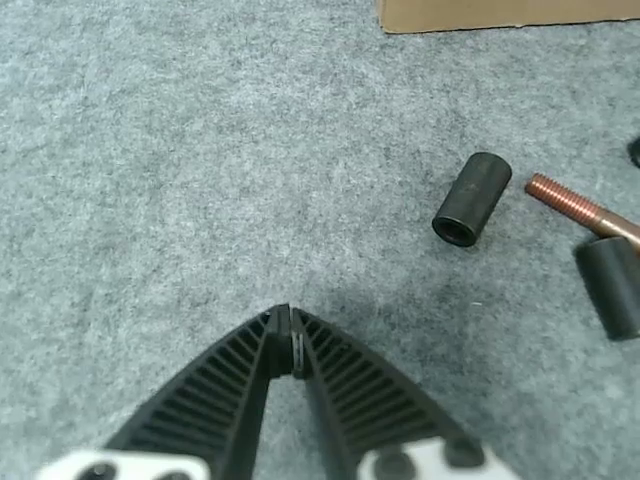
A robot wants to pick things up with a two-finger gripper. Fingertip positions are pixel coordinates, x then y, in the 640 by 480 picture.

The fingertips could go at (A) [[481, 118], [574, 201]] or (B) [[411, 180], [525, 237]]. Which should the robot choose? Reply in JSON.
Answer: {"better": "B", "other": "misses"}

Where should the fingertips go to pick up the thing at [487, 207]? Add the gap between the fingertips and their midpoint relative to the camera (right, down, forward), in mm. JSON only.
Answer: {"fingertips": [[422, 181], [517, 227]], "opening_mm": 40, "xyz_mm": [60, -14, 179]}

